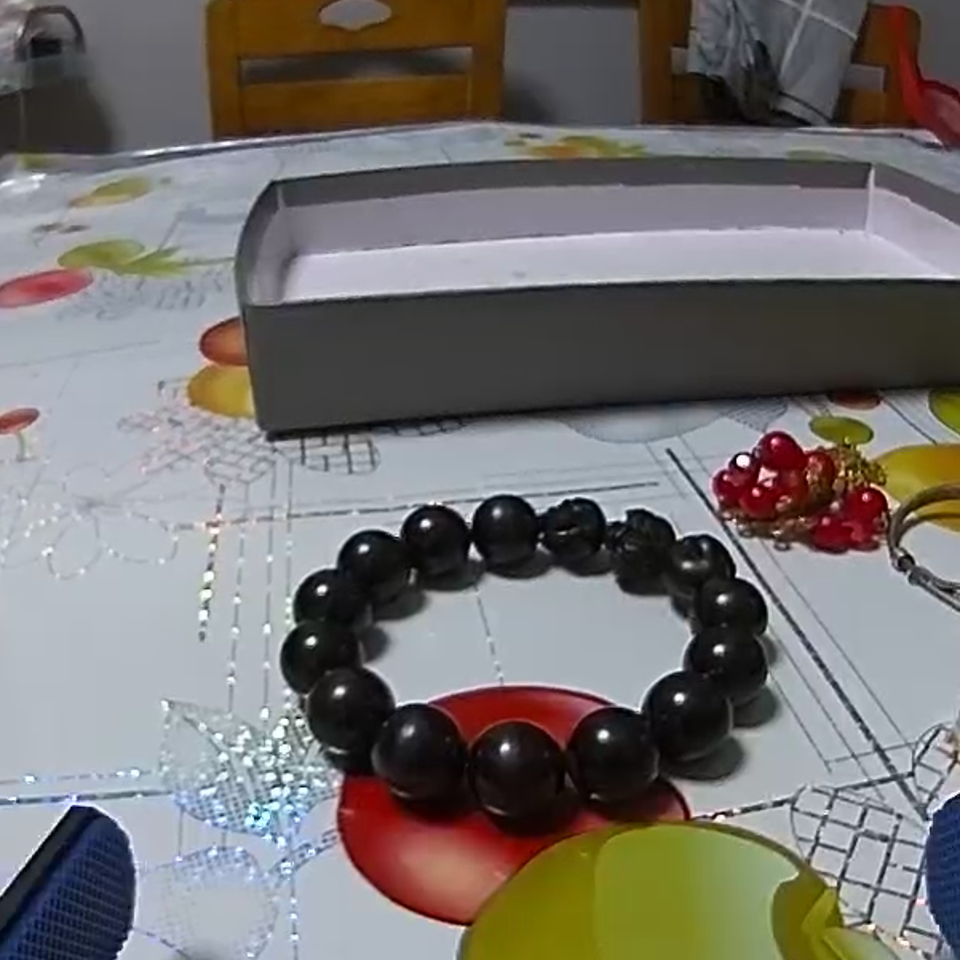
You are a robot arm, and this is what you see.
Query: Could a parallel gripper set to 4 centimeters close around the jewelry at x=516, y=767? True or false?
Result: false
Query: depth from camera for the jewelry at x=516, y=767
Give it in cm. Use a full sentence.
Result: The camera sees the jewelry at x=516, y=767 at a depth of 14.2 centimeters.
